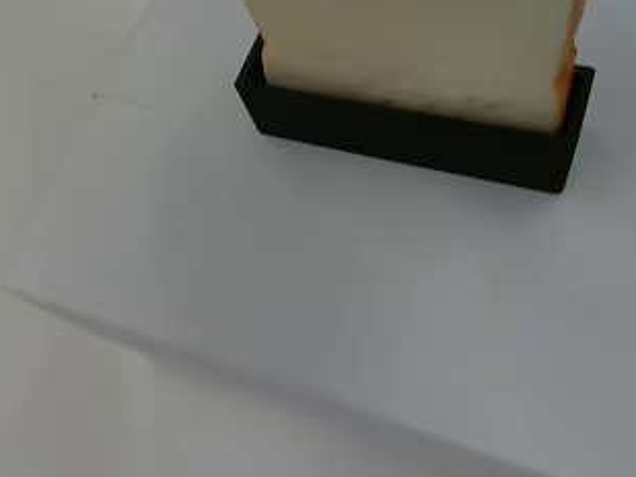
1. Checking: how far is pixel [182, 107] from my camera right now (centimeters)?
I'd estimate 27.7 centimeters.
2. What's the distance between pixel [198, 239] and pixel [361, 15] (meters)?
Somewhere around 0.108 meters.
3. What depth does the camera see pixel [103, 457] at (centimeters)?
Looks like 32.1 centimeters.
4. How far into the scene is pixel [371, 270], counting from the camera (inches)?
Roughly 9.1 inches from the viewpoint.
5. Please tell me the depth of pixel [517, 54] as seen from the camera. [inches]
Depth: 7.4 inches.
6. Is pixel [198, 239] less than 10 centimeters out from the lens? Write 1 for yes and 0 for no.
0
